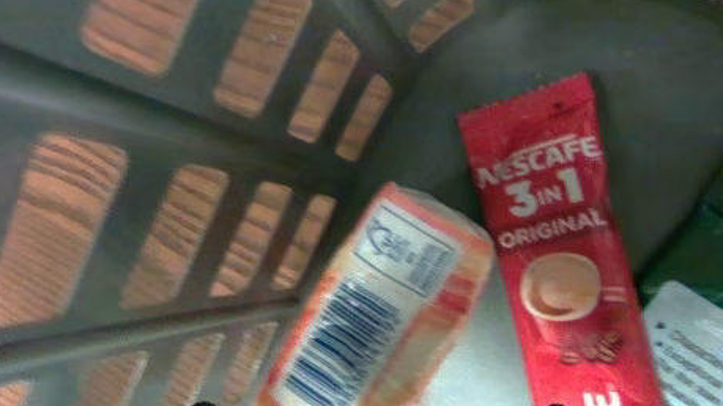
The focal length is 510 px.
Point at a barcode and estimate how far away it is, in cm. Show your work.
Pixel: (347, 343)
Edge pixels: (308, 403), (377, 294)
Apparent span = √((377 - 308)² + (403 - 294)²) = 129 px
True span ≈ 2.6 cm
Distance = focal length · true span / apparent span = 510 · 2.6 / 129 = 10.3 cm
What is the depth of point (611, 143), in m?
0.128
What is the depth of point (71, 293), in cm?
6.9
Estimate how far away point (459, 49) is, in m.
0.133
